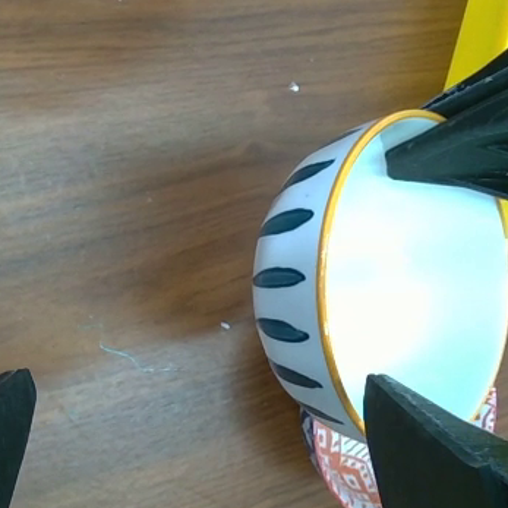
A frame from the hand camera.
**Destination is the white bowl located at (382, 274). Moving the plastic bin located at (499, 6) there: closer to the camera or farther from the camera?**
Closer.

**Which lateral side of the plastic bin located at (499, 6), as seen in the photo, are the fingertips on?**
Left.

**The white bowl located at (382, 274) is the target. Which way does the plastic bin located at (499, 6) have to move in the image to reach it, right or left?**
Left.

